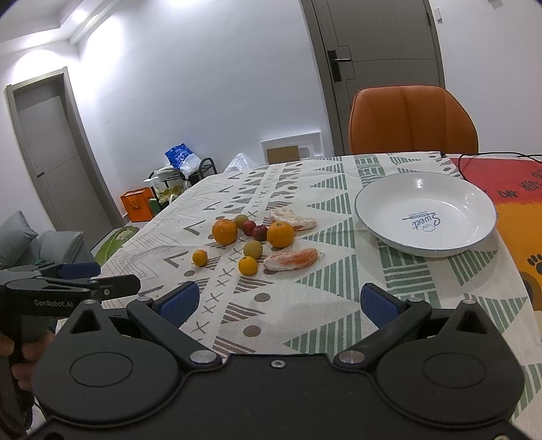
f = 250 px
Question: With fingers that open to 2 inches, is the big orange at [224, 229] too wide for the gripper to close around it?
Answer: No.

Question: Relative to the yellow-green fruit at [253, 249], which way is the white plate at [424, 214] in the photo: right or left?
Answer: right

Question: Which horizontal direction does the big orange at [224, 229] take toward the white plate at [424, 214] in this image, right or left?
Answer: right

